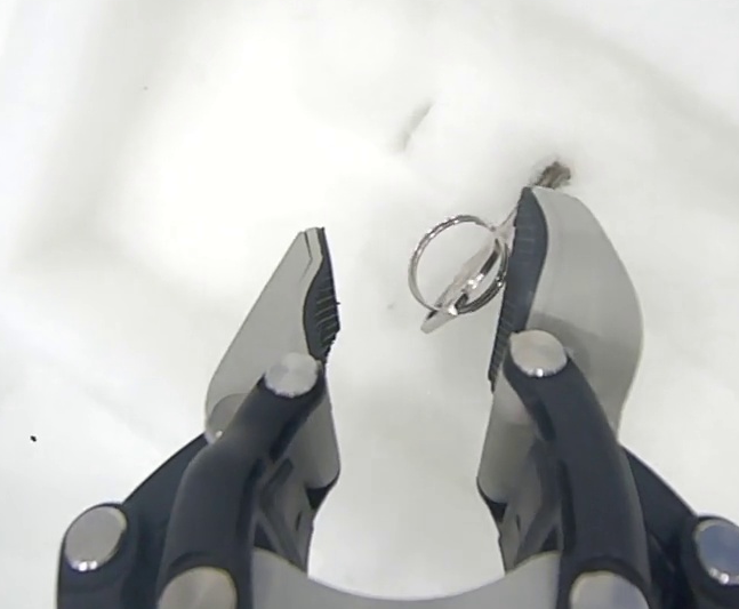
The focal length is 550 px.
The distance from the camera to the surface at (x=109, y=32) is 162 millimeters.
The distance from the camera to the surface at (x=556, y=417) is 80 millimeters.
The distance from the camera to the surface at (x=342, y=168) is 154 millimeters.
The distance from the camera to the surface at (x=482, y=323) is 157 millimeters.
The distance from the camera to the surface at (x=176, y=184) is 174 millimeters.
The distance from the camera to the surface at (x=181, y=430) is 220 millimeters.
